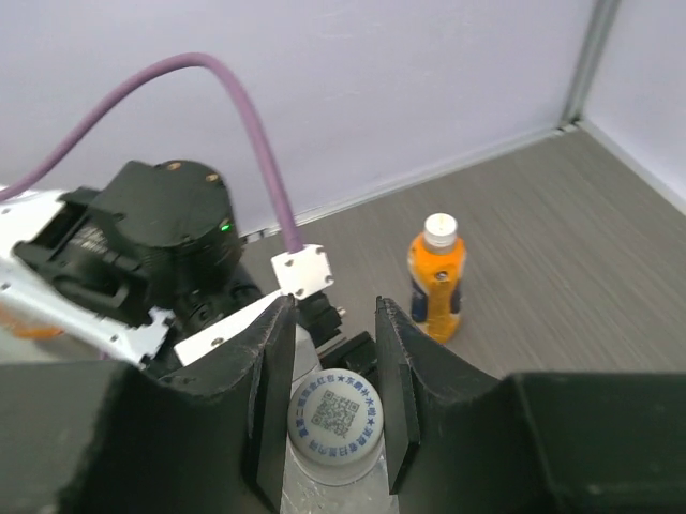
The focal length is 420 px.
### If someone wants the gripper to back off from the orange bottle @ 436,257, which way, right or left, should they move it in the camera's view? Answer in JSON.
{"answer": "left"}

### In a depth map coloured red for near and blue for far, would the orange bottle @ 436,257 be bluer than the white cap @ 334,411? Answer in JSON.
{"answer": "yes"}

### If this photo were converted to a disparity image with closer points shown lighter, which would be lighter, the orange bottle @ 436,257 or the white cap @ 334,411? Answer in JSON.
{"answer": "the white cap"}

